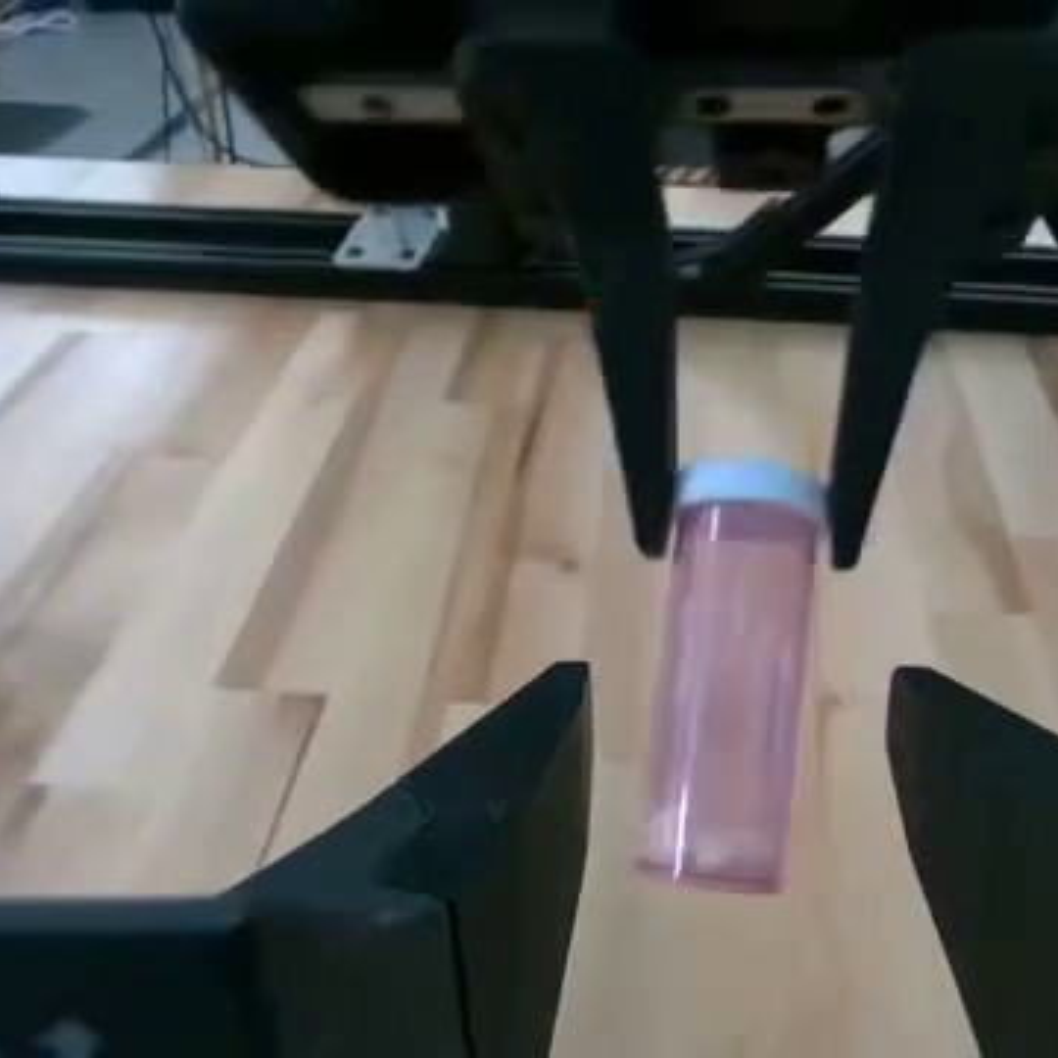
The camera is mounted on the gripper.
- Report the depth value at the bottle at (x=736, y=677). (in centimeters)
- 14.0 cm.
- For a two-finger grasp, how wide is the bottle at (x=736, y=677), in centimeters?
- 2.2 cm.
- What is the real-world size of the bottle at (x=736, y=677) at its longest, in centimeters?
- 6.1 cm.
